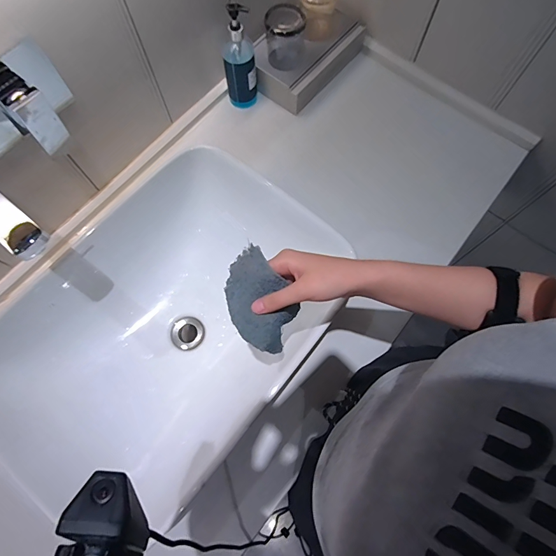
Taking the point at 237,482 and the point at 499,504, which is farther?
the point at 237,482

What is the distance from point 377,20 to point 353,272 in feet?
2.377

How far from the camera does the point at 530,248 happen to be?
1014mm

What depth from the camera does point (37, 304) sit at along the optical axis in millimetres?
580

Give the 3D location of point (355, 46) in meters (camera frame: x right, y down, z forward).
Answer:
(0.177, -0.533, 0.837)

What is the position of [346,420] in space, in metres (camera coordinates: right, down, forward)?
(0.075, 0.156, 0.403)

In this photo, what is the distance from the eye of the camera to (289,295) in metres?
0.365

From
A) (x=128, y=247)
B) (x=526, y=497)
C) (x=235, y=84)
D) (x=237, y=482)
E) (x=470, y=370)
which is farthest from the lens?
(x=235, y=84)

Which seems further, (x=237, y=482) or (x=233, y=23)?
(x=233, y=23)

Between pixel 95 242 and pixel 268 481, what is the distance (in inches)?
19.14

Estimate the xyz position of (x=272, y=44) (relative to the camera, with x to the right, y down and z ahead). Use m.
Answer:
(-0.011, -0.471, 0.735)

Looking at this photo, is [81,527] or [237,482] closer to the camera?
[81,527]

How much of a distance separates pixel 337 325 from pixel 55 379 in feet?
1.481

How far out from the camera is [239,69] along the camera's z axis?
2.332 ft

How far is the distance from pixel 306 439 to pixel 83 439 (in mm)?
333

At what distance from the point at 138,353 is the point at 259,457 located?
0.265 meters

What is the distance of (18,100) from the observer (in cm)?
46.2

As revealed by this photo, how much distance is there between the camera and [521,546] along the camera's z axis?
156 mm

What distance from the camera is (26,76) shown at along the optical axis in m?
0.491

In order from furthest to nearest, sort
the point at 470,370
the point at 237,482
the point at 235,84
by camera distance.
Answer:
the point at 235,84, the point at 237,482, the point at 470,370

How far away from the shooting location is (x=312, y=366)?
62.4cm

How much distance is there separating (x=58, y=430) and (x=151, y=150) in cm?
53.7

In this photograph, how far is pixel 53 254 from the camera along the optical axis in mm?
687
